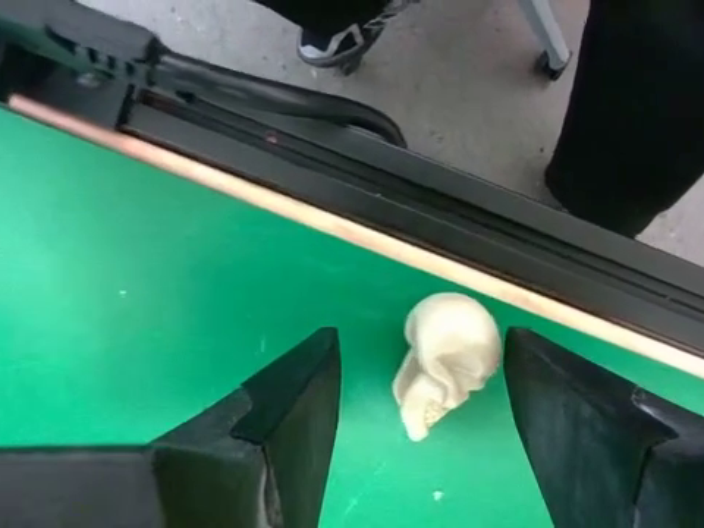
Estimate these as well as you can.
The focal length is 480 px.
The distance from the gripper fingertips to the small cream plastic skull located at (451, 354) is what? 13 millimetres
